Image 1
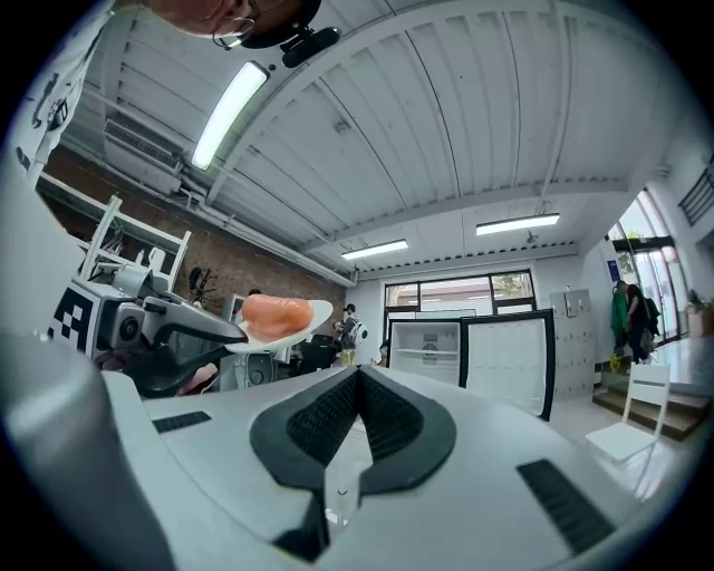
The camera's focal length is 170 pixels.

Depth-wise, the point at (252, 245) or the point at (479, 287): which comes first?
The point at (252, 245)
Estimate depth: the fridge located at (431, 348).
0.93 m
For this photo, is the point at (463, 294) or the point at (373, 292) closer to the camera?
The point at (463, 294)
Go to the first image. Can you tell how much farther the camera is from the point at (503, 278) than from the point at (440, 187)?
1.22 m
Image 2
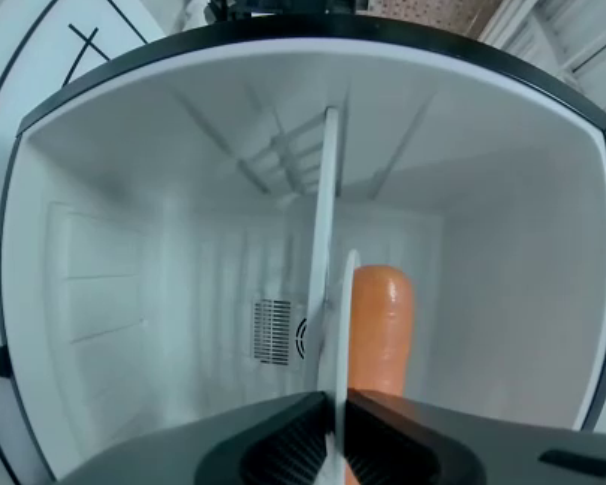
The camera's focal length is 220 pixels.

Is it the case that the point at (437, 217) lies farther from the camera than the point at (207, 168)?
Yes
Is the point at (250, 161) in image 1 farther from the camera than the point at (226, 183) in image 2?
Yes
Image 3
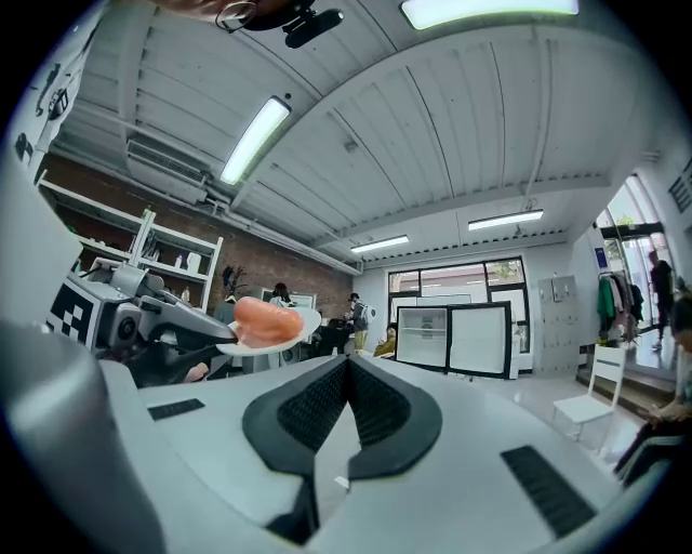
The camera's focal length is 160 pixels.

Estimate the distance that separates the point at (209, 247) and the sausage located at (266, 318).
2.26 m
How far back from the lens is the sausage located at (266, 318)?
0.16 m
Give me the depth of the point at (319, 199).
2.33 m
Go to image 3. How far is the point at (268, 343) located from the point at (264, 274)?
3.03 m
